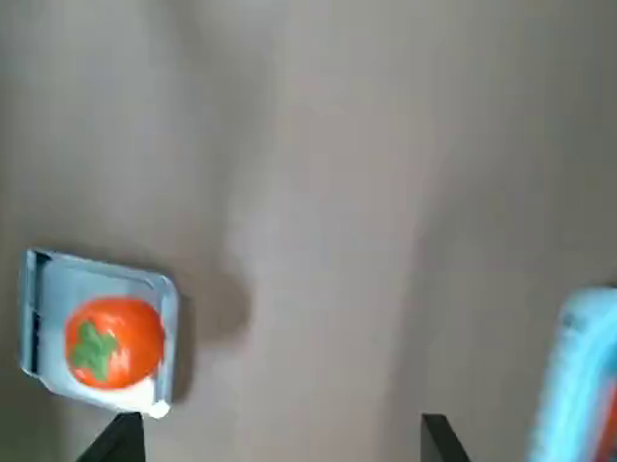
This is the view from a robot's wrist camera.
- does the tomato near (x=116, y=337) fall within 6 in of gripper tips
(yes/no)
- no
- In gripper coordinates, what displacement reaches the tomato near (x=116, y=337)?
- 5.9 in to the left / 1.5 in down / 8.6 in forward
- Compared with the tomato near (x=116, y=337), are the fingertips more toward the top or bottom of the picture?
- bottom
